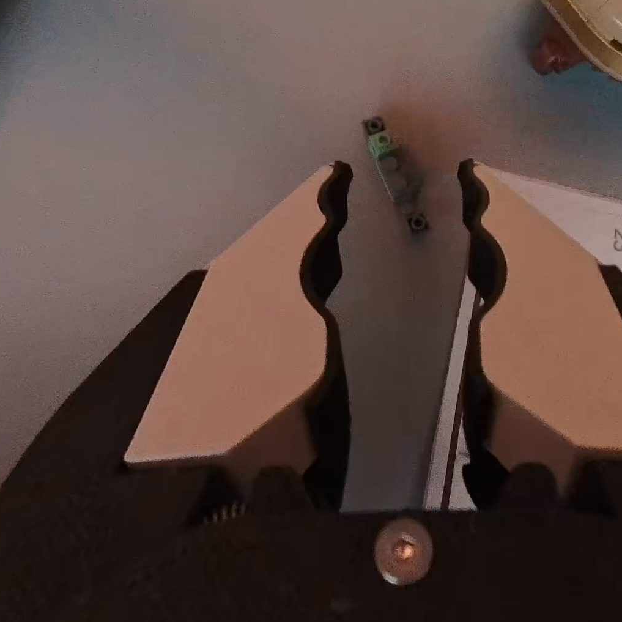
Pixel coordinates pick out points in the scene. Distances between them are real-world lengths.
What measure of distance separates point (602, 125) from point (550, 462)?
16.8 centimetres

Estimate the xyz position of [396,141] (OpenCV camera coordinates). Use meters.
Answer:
(0.033, -0.066, 0.180)

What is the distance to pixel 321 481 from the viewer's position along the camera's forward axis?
170 millimetres

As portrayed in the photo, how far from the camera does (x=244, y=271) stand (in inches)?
3.86

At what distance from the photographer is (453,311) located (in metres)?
0.17

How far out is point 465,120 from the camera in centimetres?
17.8

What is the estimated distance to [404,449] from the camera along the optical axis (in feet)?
0.55

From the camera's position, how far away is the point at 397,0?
0.19 metres

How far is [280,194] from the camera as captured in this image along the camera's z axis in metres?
0.18

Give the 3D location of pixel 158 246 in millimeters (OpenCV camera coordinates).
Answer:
(-50, -24, 183)

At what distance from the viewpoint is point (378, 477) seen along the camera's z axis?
0.17 meters

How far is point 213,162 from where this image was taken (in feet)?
0.61

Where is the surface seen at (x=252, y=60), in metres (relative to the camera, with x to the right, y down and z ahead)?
(-0.022, -0.099, 0.188)
